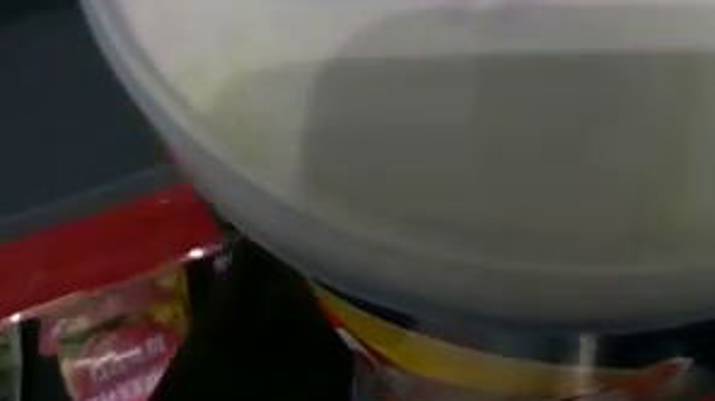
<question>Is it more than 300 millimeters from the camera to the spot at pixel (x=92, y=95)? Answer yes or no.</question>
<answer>Yes.</answer>
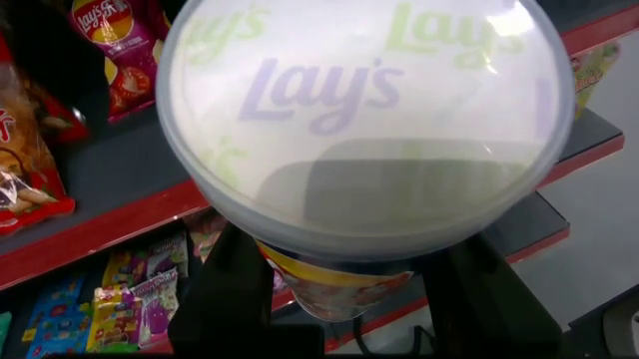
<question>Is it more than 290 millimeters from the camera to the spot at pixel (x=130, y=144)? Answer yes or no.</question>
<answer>Yes.</answer>
